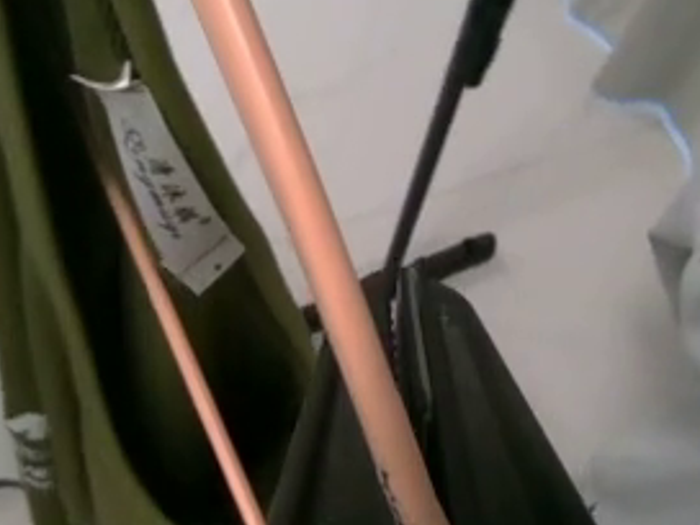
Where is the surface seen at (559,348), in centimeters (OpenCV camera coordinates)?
(33.1, 13.6, 131.3)

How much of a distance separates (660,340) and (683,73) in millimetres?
522

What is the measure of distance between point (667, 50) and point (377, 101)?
52.2cm

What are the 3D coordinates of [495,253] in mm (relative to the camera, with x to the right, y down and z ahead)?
(242, -14, 1391)

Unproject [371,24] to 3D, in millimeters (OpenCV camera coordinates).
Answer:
(42, -458, 1635)

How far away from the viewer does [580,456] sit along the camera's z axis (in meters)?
1.21

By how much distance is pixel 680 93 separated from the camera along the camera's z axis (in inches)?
62.29

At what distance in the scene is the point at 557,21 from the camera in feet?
5.69

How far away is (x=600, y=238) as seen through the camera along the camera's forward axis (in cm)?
145.1

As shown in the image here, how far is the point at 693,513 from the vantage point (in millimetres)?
617

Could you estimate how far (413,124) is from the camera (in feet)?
4.97

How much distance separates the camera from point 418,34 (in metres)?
1.64

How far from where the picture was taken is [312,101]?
1.50 meters

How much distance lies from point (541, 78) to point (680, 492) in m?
1.14

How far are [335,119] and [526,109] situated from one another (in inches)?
14.48

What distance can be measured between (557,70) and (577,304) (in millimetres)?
531

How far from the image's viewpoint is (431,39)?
64.59 inches
